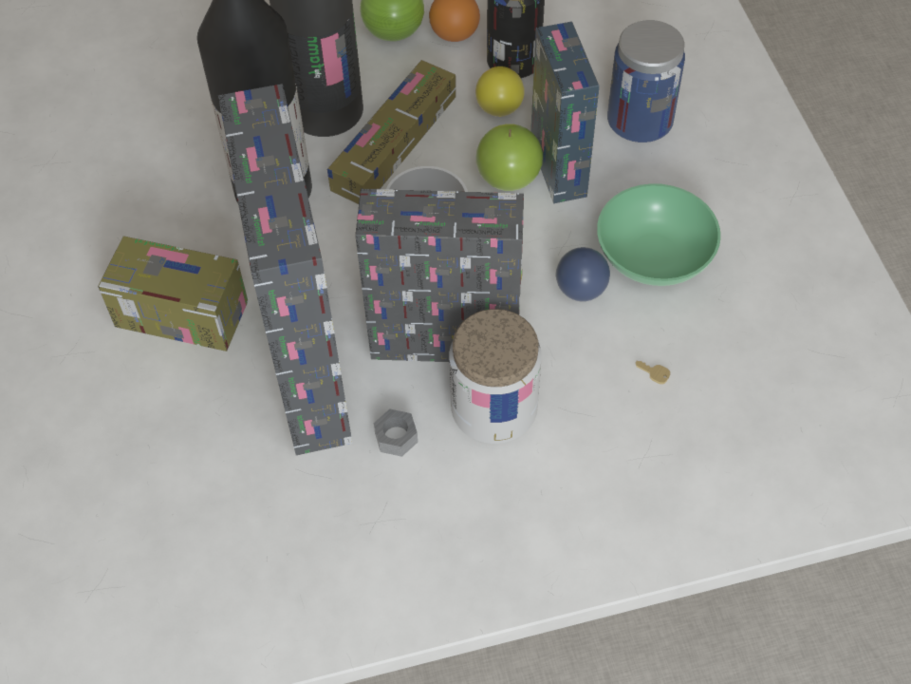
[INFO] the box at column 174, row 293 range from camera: 1.30 m
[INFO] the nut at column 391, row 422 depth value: 1.29 m
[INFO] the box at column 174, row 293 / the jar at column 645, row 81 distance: 0.55 m
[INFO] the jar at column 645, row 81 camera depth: 1.41 m
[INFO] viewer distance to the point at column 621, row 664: 2.11 m
